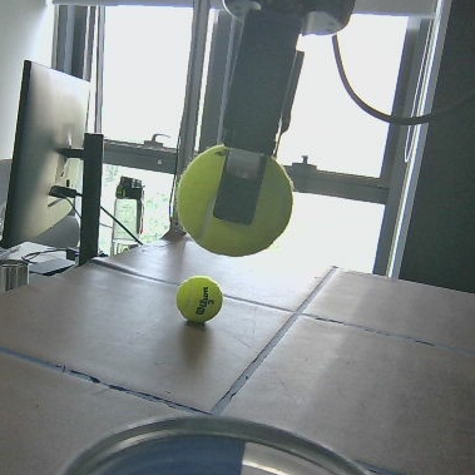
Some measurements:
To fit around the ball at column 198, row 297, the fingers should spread 6.4 cm.
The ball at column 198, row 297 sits 82.2 cm from the camera.
